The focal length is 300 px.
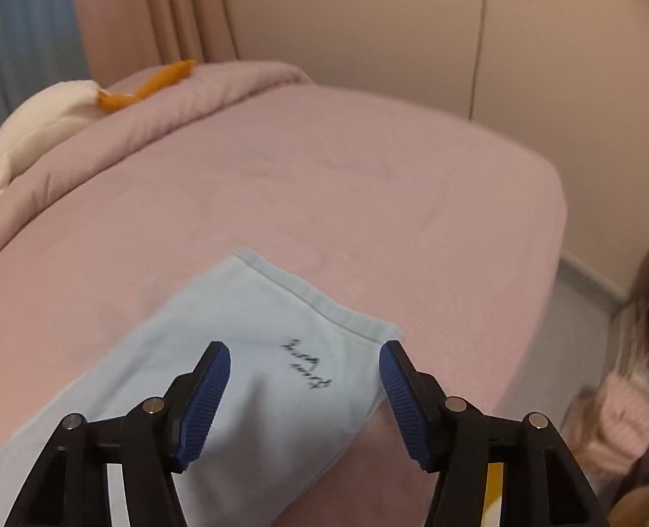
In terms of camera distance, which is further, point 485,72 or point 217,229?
point 485,72

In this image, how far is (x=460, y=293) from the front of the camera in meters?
0.196

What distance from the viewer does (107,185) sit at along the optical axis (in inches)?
15.35

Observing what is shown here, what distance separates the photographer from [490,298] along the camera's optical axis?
0.191 meters

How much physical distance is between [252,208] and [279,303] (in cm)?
12.0

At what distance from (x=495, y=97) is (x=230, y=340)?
0.872m

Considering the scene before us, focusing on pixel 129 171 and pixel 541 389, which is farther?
pixel 541 389

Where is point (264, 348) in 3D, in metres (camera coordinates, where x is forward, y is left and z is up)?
(0.180, 0.037, -0.053)

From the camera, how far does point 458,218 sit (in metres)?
0.252

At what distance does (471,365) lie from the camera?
0.159 m

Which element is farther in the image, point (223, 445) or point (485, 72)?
point (485, 72)

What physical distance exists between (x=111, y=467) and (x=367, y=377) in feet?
0.555

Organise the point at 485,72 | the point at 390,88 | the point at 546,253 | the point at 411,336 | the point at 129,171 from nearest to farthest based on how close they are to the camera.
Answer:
1. the point at 411,336
2. the point at 546,253
3. the point at 129,171
4. the point at 485,72
5. the point at 390,88

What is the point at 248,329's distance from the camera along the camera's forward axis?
190mm

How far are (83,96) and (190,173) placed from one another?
0.500 meters

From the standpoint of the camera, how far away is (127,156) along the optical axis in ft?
1.537

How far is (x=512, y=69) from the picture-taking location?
1.822 ft

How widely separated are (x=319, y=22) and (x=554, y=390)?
1.440 m

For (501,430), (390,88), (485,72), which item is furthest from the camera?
(390,88)

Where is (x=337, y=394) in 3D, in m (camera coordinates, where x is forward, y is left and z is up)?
(0.155, -0.008, -0.072)

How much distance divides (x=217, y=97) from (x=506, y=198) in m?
0.589

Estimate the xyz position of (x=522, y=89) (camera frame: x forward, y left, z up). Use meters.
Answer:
(0.571, -0.530, 0.460)

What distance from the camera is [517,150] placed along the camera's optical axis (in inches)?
13.80
